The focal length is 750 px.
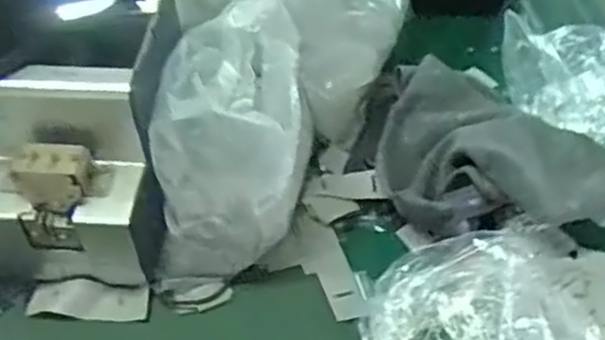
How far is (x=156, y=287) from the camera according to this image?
550mm

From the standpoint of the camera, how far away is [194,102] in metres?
0.46

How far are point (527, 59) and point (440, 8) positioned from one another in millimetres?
128

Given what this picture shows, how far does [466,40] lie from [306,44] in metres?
0.20

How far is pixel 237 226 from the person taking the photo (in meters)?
0.52

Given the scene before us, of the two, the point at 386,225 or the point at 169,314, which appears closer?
the point at 169,314

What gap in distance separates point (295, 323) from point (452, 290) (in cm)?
11.6

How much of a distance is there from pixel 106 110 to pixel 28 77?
0.176ft

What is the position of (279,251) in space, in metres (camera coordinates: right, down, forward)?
(-0.018, 0.063, 0.571)

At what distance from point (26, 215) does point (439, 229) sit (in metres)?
0.30

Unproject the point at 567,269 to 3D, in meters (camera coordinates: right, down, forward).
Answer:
(0.197, 0.074, 0.555)

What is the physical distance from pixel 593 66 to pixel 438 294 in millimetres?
275

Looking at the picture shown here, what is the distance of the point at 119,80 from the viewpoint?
49.6 cm

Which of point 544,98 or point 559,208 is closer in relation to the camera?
point 559,208

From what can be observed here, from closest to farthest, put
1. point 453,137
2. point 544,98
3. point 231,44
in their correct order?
point 231,44, point 453,137, point 544,98

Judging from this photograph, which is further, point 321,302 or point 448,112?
point 448,112

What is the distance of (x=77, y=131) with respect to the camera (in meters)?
0.52

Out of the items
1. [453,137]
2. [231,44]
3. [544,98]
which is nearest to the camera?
[231,44]

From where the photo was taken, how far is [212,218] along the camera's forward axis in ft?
1.70

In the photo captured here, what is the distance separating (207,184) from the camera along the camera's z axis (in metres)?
0.51

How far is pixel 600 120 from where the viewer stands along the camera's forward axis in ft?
2.00

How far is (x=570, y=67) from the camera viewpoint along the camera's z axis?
65.5 cm

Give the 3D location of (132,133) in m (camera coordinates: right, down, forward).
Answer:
(-0.120, -0.026, 0.528)
